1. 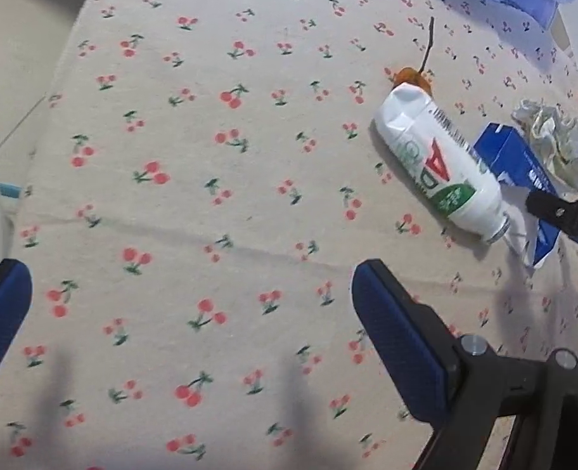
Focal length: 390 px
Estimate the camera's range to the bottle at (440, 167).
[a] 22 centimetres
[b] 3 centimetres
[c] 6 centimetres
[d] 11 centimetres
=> [a]
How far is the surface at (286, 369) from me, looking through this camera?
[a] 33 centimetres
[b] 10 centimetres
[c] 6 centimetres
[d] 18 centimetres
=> [d]
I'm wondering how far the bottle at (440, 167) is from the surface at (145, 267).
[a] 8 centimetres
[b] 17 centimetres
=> [b]
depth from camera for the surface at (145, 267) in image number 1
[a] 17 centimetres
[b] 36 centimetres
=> [a]
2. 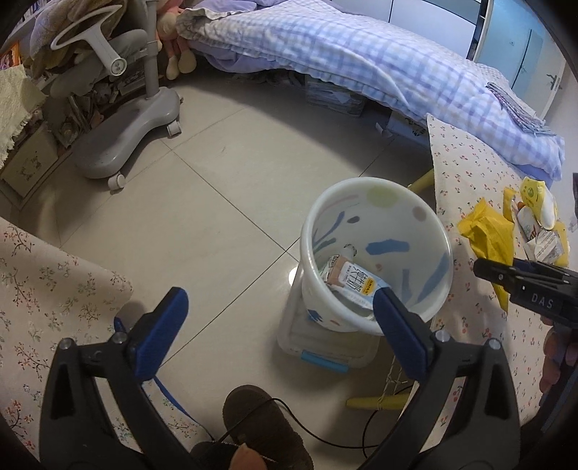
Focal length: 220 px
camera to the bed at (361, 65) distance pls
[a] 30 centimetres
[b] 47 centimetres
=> [b]
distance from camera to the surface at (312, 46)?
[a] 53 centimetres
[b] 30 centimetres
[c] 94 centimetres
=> [a]
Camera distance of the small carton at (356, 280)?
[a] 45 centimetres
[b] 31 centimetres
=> [b]
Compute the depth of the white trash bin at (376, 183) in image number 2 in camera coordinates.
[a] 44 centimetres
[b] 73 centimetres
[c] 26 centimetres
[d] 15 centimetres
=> [c]
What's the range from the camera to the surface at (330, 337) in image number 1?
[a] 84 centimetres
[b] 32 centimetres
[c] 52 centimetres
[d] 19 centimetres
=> [d]
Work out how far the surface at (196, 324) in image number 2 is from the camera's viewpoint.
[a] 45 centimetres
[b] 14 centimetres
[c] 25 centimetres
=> [a]
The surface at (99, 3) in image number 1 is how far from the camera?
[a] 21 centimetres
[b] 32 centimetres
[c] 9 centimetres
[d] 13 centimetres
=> [a]
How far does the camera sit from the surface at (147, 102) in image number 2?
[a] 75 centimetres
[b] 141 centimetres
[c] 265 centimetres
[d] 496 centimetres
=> [a]
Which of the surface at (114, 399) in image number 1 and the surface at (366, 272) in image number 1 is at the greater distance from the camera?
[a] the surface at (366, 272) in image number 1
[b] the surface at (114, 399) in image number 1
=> [b]
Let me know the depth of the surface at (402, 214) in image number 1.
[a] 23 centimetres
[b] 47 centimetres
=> [a]
